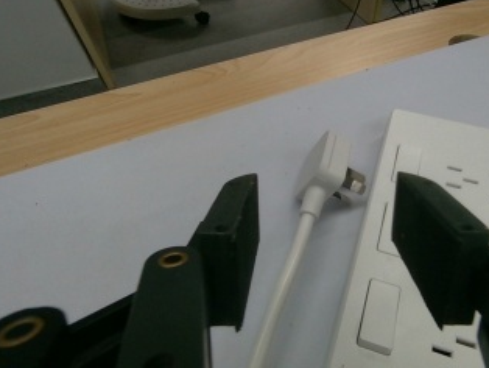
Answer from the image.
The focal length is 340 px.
Q1. Tapping the switch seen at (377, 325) on its left side as the camera sees it: will that move the switch away from the white power strip?
A1. no

Q2. A cursor meant for the white power strip was placed on the switch by mistake. Which direction, as seen in this photo, corrects it: right or left?
A2. right

Q3. Would turning the camera right swing it toward or away from the white plug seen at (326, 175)?
A3. toward

